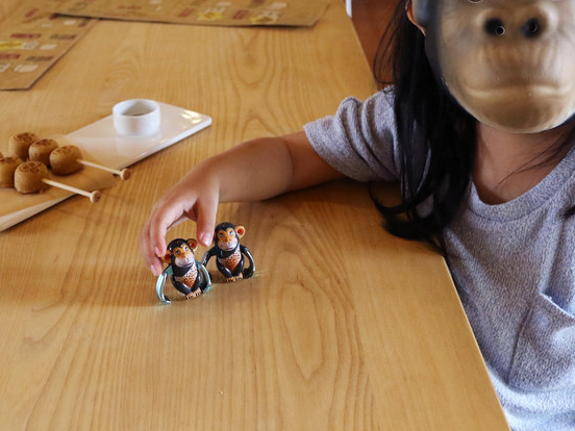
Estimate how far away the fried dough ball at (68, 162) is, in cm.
112.0
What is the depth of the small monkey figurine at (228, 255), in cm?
90.4
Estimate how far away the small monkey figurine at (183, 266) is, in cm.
87.4
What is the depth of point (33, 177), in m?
1.079
